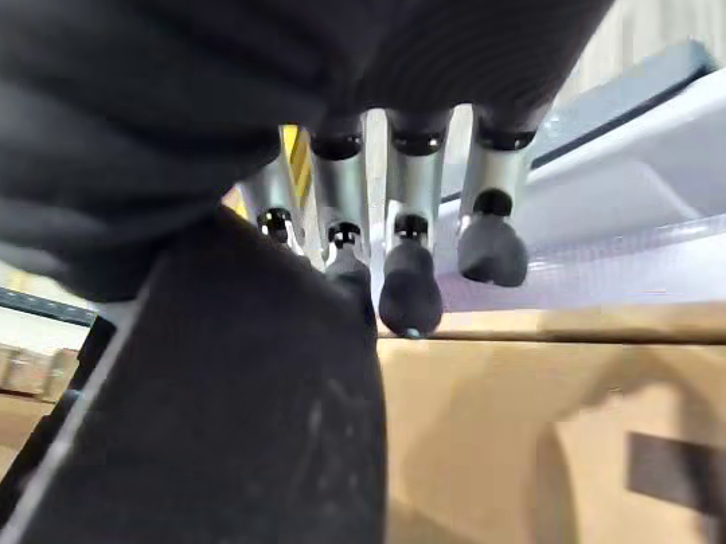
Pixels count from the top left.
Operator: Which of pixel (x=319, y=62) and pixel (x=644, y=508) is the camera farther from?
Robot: Pixel (x=644, y=508) is the more distant one.
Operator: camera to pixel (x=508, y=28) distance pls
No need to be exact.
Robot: I'd estimate 0.07 m.
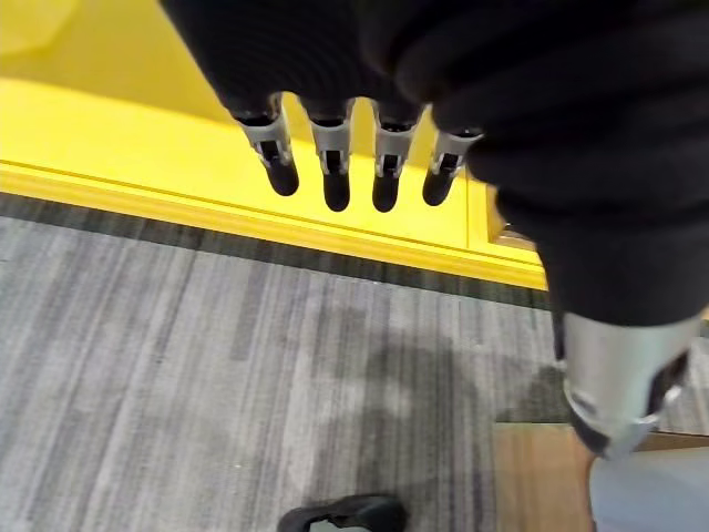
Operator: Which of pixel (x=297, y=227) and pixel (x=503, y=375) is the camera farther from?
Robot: Pixel (x=503, y=375) is the more distant one.
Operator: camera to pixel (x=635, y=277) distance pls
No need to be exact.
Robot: I'd estimate 0.06 m.
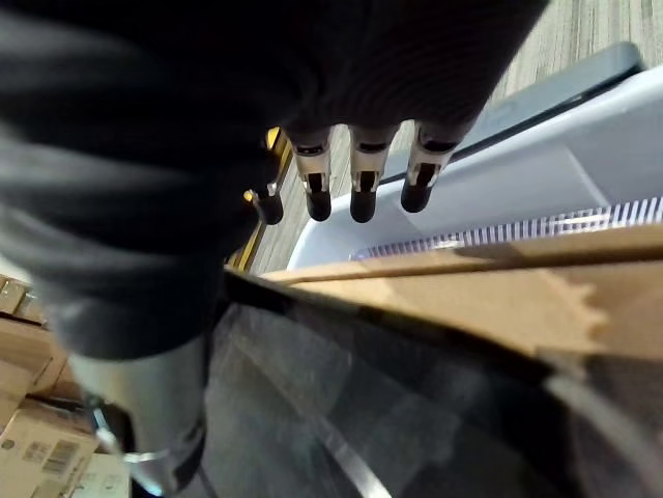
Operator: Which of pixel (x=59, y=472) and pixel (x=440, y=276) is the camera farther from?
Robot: Pixel (x=59, y=472) is the more distant one.
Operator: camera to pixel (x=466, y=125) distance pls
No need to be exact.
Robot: I'd estimate 0.09 m.
